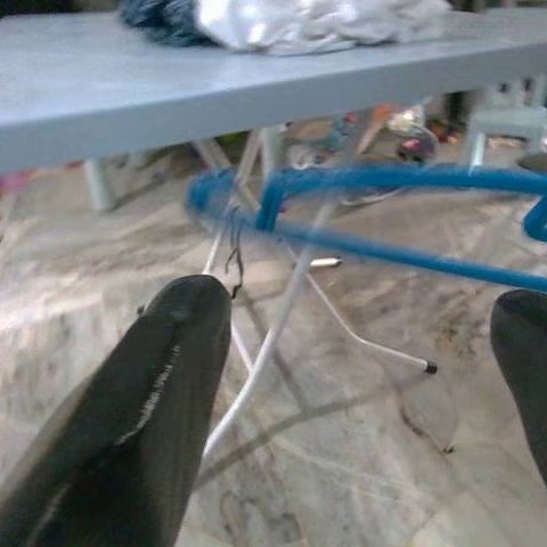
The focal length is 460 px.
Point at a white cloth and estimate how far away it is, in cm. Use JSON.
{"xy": [279, 27], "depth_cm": 51.3}
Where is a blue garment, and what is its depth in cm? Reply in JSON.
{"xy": [165, 22], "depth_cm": 59.2}
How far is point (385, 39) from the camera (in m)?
0.57
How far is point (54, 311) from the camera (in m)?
1.30
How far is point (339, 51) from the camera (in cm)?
54.6
